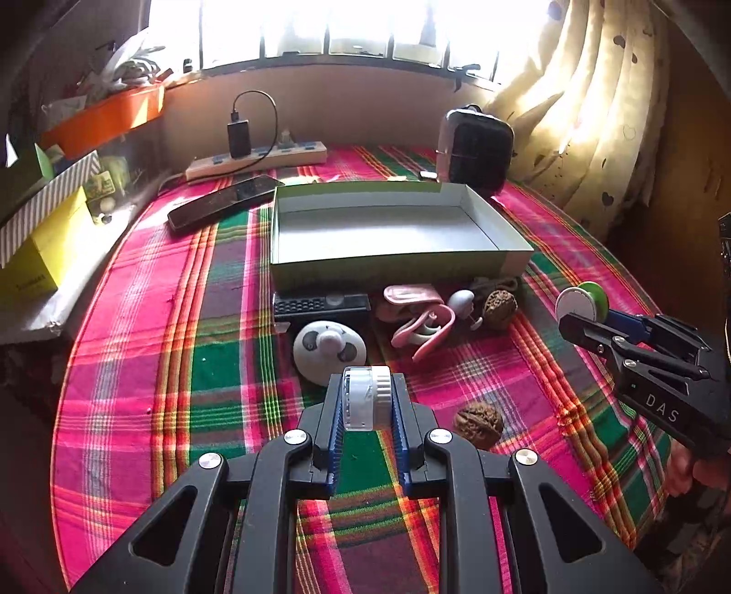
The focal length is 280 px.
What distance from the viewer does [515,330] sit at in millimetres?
212

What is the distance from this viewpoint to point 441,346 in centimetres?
19.6

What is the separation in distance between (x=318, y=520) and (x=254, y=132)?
0.67 metres

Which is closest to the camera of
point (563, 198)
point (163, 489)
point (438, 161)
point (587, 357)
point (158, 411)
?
point (163, 489)

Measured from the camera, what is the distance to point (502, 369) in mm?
185

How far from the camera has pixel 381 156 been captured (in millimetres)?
501

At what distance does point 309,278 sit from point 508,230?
217 mm

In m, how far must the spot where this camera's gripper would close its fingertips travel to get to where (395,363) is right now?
0.06

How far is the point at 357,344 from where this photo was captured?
17.2cm

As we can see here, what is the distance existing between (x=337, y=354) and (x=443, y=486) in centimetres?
11.1

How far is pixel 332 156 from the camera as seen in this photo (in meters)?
0.48

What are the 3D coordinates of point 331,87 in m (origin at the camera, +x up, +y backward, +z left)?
(0.478, -0.462, 0.073)

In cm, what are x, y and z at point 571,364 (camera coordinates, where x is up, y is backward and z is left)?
(-4.6, -19.0, -17.5)

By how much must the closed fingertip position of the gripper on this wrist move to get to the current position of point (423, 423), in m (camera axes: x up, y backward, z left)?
(-0.001, 0.047, -0.019)

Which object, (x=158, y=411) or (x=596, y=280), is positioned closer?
(x=158, y=411)

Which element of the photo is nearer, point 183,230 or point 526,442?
point 526,442

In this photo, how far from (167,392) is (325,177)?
0.36m

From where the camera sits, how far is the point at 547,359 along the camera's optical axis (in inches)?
7.59

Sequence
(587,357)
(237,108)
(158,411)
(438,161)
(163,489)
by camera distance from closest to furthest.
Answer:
(163,489) → (158,411) → (587,357) → (438,161) → (237,108)

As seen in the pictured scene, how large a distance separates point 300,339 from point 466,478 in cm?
13.2

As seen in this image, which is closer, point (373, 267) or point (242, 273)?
point (373, 267)

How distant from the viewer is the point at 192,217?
28.0 cm

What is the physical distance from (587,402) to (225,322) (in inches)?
11.53

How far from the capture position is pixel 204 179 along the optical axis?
0.39 meters

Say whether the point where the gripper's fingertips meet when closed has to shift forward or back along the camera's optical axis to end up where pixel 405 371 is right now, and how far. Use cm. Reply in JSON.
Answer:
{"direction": "forward", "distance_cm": 5.0}

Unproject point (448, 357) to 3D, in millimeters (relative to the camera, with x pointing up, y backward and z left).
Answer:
(-33, -190, -58)

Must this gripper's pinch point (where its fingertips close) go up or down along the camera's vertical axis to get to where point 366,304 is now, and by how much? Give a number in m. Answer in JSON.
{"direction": "up", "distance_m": 0.039}
